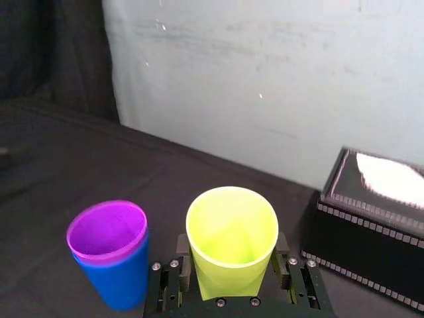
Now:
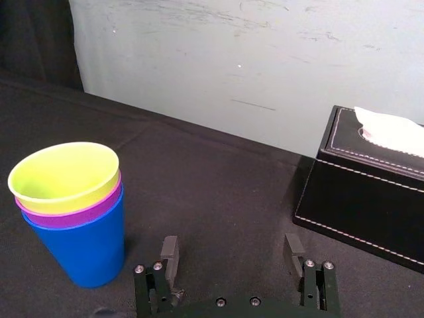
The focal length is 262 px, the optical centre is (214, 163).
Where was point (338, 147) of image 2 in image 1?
[339, 194]
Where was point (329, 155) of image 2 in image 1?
[328, 203]
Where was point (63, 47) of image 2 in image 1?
[103, 81]
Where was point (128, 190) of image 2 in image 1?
[155, 222]
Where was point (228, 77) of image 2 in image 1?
[251, 106]
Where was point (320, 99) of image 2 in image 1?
[339, 127]
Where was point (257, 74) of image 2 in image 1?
[277, 104]
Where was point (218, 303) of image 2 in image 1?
on the gripper
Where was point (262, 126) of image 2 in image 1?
[283, 152]
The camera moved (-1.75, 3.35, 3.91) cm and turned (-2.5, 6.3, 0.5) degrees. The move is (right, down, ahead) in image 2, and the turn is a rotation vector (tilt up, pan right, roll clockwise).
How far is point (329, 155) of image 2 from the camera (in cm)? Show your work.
In image 1: (328, 203)
Lens distortion: small
Without the rotation = (328, 203) rotated by (2.5, -6.3, -0.5) degrees = (295, 189)
Disparity in x = 295 − 329 = -34 px
Pixels from centre = 295 − 214 = 81 px
Depth = (focal length × move right − pixels from centre × move ahead) / disparity = (262 × (-1.75) − 81 × 3.91) / (-34) = (-458.5 − 316.71) / (-34) = -775.21 / (-34) = 22.8 cm
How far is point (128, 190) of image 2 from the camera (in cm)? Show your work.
In image 1: (155, 222)
Lens distortion: small
Without the rotation = (155, 222) rotated by (2.5, -6.3, -0.5) degrees = (125, 212)
Disparity in y = 212 − 190 = 22 px
Pixels from centre = 212 − 163 = 49 px
Depth = (focal length × move down − pixels from centre × move ahead) / disparity = (262 × 3.35 − 49 × 3.91) / 22 = (877.7 − 191.59) / 22 = 686.11 / 22 = 31.2 cm
